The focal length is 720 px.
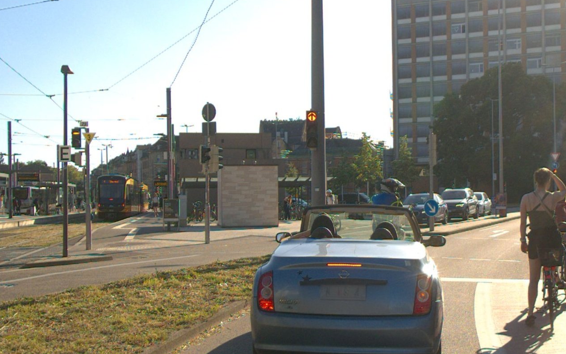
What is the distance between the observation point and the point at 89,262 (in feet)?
60.5

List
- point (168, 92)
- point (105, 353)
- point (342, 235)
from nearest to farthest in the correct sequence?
point (105, 353) < point (342, 235) < point (168, 92)

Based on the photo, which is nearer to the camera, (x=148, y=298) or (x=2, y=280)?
(x=148, y=298)

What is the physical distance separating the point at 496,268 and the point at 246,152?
2324 inches

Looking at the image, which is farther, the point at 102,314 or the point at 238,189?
the point at 238,189

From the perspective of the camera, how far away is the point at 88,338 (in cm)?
722

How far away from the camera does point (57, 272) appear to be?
1567 centimetres

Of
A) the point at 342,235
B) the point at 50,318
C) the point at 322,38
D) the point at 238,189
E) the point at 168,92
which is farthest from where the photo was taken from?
the point at 168,92

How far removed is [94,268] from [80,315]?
7853mm

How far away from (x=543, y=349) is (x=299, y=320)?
299cm

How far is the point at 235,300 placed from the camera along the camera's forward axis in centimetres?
973

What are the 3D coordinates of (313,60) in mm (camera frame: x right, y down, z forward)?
(696, -2537, 16533)

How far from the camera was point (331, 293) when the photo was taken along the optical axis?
579 cm

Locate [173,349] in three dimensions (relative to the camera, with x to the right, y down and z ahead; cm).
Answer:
(-104, 157, 696)

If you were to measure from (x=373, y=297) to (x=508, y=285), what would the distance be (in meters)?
7.04

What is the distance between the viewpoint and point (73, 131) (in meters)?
18.8

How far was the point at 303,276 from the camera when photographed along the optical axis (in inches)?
230

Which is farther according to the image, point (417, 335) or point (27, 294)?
point (27, 294)

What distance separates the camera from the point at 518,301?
10.3 metres

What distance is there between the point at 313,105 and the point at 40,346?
10.6m

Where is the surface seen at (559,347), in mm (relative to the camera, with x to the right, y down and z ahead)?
(2890, 1701, 7323)

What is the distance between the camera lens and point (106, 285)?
1143 centimetres

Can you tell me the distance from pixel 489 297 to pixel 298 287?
19.0 feet
